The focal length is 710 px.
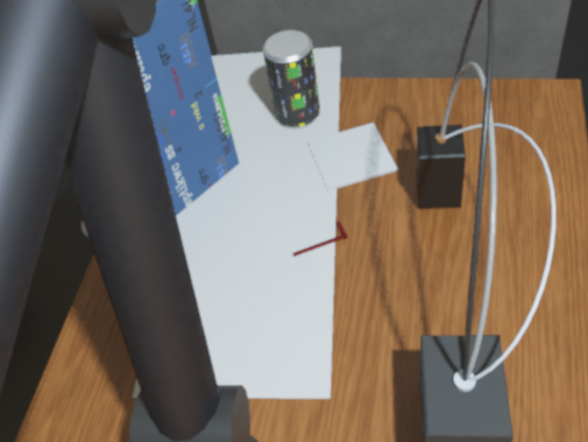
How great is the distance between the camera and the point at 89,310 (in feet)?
2.779

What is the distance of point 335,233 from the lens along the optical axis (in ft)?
2.871

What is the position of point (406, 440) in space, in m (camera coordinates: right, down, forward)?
(0.112, 0.217, 0.697)

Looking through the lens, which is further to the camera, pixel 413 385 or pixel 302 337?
pixel 302 337

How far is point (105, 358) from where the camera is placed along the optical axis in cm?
80.1

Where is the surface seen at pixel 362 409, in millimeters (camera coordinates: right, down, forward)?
(71, 194, 723)

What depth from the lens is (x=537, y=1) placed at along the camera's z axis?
1.193 metres

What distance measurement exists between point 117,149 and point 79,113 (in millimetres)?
29

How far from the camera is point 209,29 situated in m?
2.394

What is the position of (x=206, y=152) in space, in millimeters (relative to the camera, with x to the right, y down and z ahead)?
(-113, -89, 911)

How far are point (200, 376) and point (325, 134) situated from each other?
536mm

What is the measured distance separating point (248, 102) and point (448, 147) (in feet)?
1.164

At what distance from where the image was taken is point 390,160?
938 mm

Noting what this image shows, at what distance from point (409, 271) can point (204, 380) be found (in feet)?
1.203

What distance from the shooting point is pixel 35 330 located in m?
1.690

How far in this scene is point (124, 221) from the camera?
0.425m

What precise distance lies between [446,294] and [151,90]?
403 mm

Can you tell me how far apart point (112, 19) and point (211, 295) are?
1.724ft

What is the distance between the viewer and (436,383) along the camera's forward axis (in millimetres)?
625
